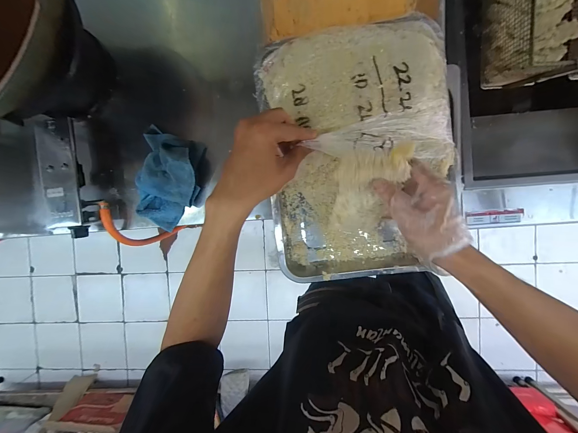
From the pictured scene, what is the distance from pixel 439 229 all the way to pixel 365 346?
0.207m

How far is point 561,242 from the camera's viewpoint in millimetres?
1349

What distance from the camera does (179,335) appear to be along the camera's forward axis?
0.327 metres

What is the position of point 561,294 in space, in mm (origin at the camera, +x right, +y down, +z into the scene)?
(1518, 433, 1375)

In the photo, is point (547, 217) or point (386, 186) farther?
point (547, 217)

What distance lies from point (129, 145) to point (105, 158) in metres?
0.072

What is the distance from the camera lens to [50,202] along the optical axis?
57.5cm

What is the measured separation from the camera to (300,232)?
0.450 meters

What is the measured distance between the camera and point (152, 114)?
0.790m

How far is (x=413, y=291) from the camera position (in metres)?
0.543

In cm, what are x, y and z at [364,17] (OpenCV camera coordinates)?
(17.0, -44.8, 55.5)

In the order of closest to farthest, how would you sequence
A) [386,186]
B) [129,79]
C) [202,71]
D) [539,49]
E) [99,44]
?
1. [386,186]
2. [539,49]
3. [99,44]
4. [129,79]
5. [202,71]

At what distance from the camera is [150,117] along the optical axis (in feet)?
2.574

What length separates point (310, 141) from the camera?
32.0 centimetres

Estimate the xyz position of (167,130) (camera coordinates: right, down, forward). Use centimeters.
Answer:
(-42.5, -30.2, 86.3)

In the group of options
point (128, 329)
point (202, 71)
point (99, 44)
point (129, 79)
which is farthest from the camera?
point (128, 329)

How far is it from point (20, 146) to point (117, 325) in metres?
1.347

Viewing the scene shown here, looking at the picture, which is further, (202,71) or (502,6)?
(202,71)

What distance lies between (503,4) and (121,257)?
2033mm

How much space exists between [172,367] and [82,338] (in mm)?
2180

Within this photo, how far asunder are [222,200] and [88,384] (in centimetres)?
209.0

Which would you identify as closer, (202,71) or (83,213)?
(83,213)

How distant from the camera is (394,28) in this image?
35.0 cm
